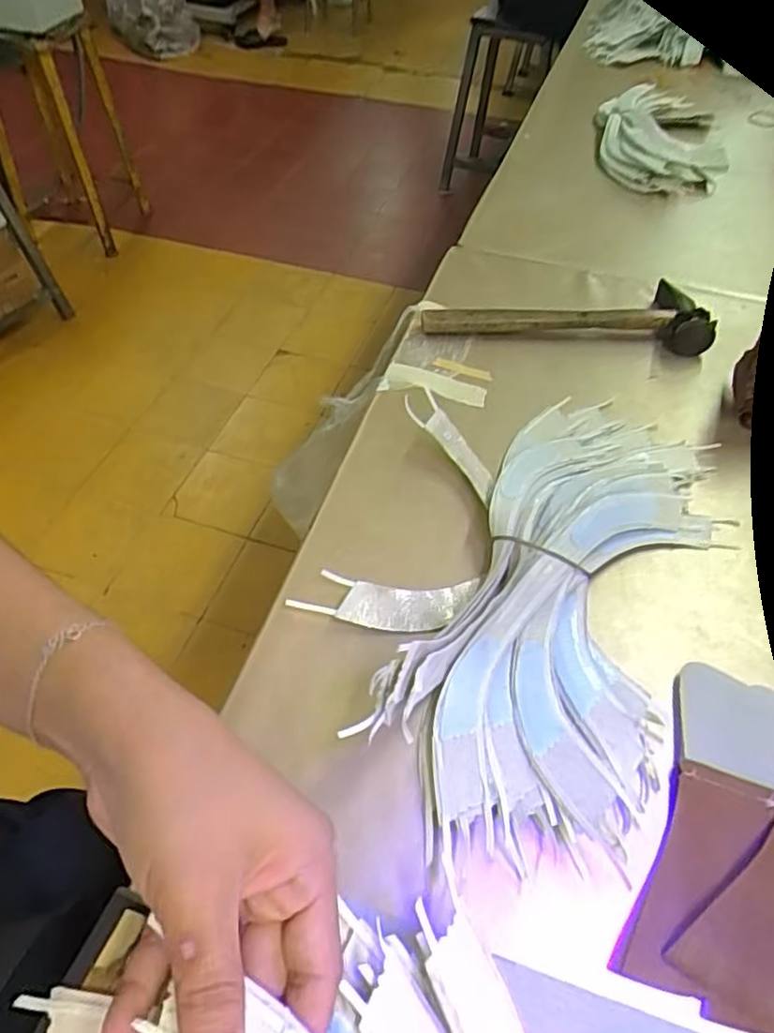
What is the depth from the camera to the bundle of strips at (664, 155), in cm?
84.4
